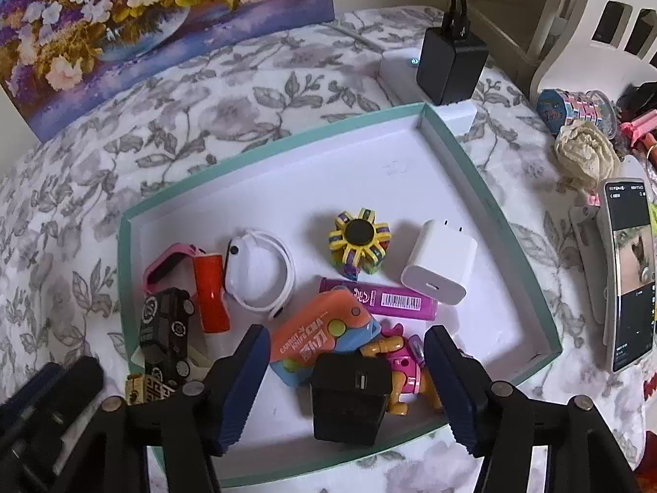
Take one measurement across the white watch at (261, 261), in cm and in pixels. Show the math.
True size ~ 5.9 cm
Endpoints: (249, 310), (269, 233)
Size in the image = sqrt((269 - 249)**2 + (310 - 233)**2) = 80 px
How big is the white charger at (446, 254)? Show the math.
True size ~ 4.9 cm
Endpoints: (427, 296), (458, 230)
Size in the image = sqrt((458 - 427)**2 + (296 - 230)**2) = 73 px
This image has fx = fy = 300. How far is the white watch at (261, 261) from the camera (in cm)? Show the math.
Distance = focal length * true size / size in the image = 300 * 5.9 / 80 = 22.1 cm
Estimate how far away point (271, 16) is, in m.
0.322
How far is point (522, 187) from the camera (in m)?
0.239
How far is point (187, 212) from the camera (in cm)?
24.1
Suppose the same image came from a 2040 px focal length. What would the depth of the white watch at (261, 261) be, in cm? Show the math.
Distance = focal length * true size / size in the image = 2040 * 5.9 / 80 = 150.4 cm
